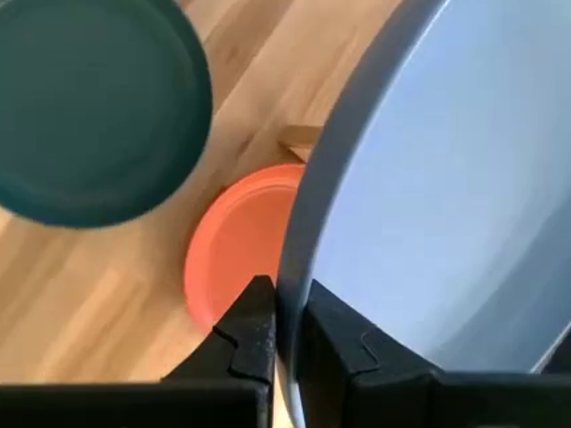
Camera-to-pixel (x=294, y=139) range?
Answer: roughly 0.404 m
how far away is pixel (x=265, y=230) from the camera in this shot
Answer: roughly 0.423 m
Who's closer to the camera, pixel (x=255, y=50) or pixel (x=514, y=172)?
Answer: pixel (x=514, y=172)
